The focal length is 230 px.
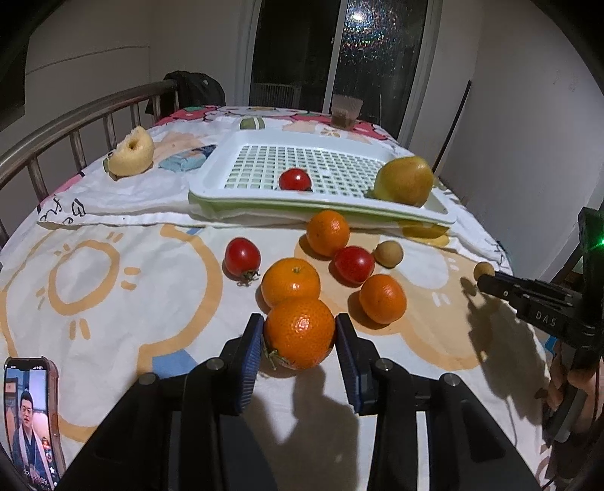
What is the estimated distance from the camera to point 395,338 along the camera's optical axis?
0.523 feet

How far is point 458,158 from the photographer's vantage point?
158.9 cm

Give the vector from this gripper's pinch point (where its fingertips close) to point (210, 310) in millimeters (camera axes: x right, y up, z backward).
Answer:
(-63, -1, -27)

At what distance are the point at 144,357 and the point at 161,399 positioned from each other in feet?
0.273

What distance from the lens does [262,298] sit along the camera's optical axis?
172 mm

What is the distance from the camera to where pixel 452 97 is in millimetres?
1332

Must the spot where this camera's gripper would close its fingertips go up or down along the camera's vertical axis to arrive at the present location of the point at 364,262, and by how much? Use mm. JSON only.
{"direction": "up", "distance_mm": 33}

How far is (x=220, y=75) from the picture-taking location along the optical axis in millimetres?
1469

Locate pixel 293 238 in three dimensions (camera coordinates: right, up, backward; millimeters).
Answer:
(-5, 21, -227)

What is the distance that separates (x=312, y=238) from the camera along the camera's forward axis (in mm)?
201

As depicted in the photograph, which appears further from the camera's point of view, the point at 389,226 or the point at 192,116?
the point at 192,116

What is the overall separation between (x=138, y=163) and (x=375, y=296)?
36.3 centimetres

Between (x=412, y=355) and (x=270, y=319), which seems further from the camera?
(x=412, y=355)

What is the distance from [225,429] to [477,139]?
2.214m

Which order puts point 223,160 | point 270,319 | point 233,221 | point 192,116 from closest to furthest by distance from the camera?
point 270,319 → point 233,221 → point 223,160 → point 192,116

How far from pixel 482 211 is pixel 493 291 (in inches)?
67.92

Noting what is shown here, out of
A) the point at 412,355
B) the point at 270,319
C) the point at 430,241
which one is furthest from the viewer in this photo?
the point at 430,241

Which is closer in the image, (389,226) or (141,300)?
(141,300)

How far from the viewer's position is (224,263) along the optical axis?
19.2 centimetres

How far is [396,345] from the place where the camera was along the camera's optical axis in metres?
0.155

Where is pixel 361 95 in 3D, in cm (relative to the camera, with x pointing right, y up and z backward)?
(56.2, 146.3, -162.7)

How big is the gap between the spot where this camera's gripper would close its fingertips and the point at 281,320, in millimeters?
26

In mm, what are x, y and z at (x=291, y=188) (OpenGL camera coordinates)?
(-7, 76, -239)

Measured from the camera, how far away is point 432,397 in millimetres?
65

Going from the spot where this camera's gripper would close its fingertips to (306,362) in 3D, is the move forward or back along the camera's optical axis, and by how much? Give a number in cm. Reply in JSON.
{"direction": "back", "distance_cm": 2.4}

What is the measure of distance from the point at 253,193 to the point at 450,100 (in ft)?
7.463

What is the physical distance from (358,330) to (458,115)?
7.685ft
